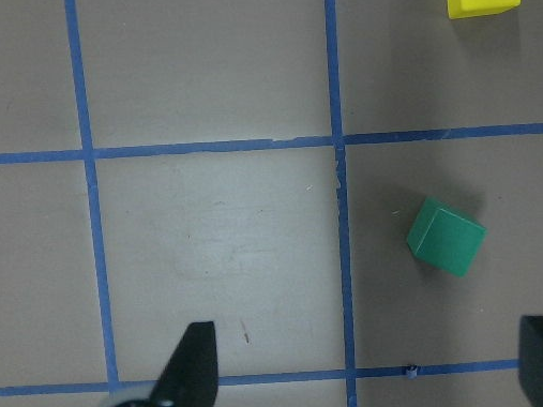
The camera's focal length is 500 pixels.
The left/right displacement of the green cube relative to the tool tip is 9 cm right.
